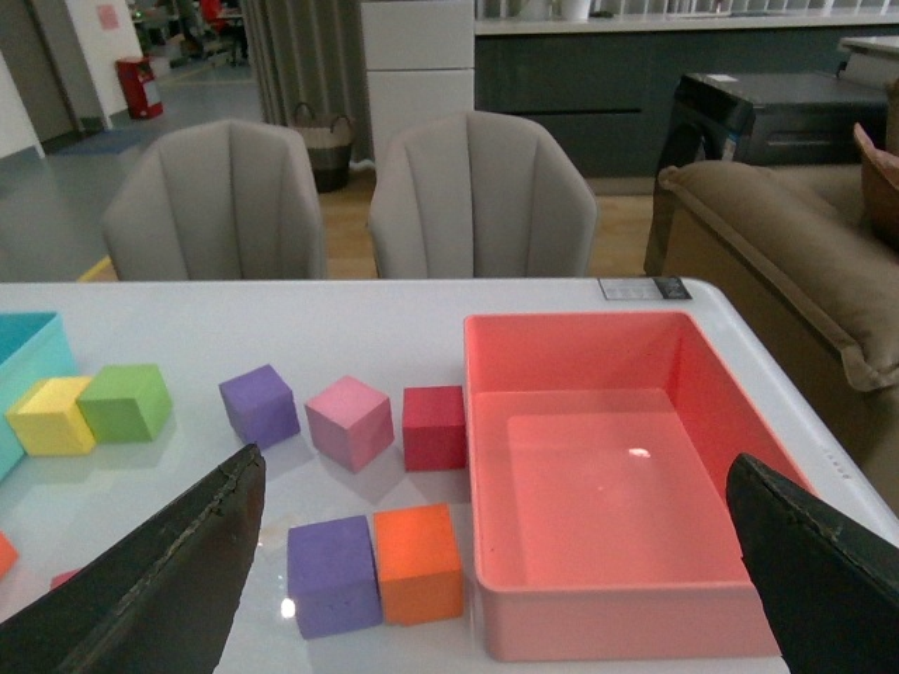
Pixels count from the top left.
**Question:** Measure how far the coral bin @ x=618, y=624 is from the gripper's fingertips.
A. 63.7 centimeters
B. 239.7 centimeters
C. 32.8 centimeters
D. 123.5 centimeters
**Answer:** C

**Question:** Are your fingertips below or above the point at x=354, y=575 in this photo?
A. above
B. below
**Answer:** A

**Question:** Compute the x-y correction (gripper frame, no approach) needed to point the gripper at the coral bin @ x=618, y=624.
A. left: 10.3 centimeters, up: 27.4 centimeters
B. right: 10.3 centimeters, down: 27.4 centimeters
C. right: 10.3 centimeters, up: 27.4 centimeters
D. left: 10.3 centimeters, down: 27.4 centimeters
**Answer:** B

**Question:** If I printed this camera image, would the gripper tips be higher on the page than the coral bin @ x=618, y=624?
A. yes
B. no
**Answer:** A

